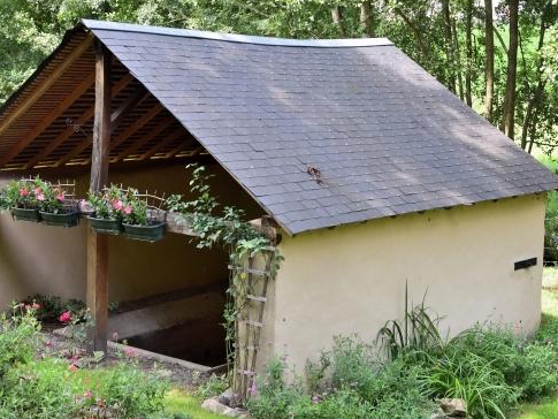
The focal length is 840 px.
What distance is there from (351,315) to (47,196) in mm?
3571

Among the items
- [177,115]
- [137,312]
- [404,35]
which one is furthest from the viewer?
[404,35]

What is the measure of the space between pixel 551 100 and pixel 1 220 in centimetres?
1334

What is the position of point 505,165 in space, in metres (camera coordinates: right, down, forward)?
(2.99, -0.58, 11.20)

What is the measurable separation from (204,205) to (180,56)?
1.81 m

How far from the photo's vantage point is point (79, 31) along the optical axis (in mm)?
8560

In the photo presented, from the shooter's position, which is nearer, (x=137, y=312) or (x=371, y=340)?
(x=371, y=340)

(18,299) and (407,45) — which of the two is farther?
(407,45)

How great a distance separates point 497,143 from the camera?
11.7m

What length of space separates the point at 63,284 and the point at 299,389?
5.01 metres

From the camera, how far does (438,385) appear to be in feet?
29.1

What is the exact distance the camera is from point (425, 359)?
9368 mm

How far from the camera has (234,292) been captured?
8124 mm

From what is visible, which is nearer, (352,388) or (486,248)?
(352,388)

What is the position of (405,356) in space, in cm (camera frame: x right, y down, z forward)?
(137, 159, 916)

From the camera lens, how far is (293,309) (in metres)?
8.11

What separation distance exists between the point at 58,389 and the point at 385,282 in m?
4.36

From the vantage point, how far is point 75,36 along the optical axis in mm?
8612

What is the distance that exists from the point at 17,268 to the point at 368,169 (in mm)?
4992

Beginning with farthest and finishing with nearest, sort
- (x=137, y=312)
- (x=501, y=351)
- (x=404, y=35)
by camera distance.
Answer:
(x=404, y=35) → (x=137, y=312) → (x=501, y=351)

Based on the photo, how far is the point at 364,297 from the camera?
8971 mm

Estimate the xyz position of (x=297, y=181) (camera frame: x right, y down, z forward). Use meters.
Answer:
(0.18, -0.28, 8.40)

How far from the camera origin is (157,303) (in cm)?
1275
